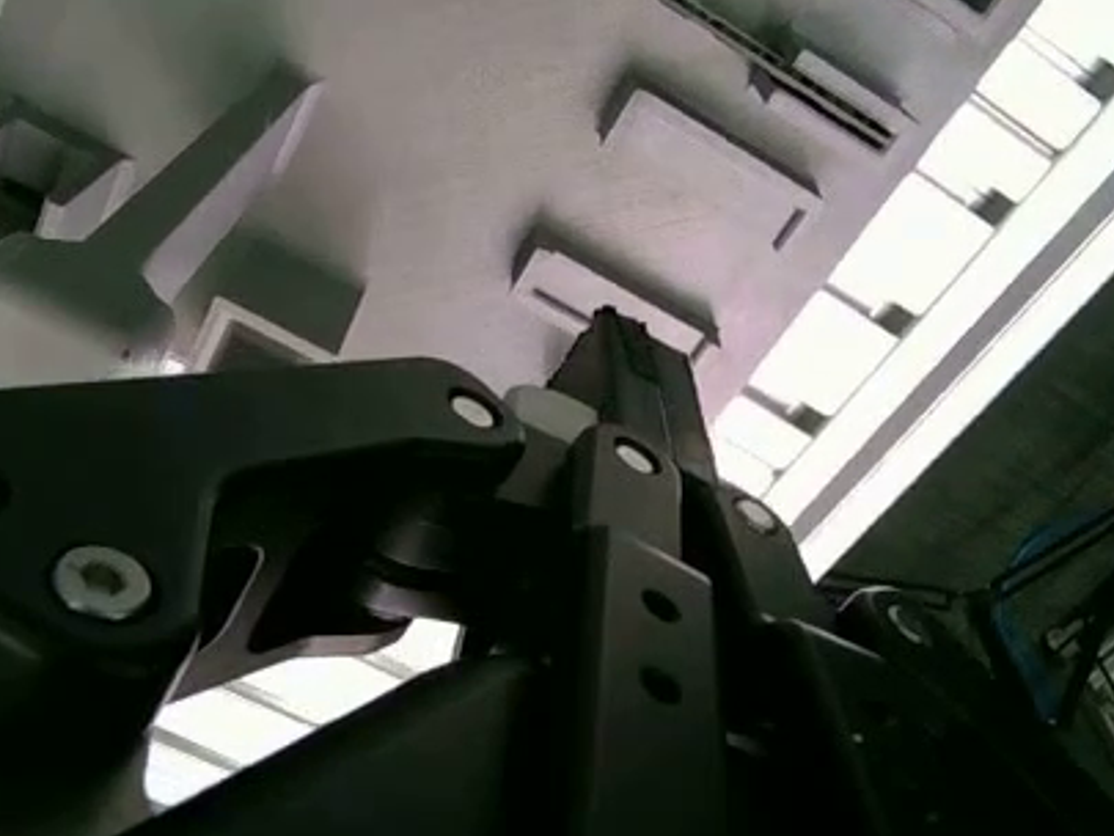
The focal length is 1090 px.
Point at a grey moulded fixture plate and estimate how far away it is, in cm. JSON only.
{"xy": [664, 34], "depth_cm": 26.3}
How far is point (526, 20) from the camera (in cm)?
26.2
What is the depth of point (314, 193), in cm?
28.7
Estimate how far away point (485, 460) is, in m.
0.113
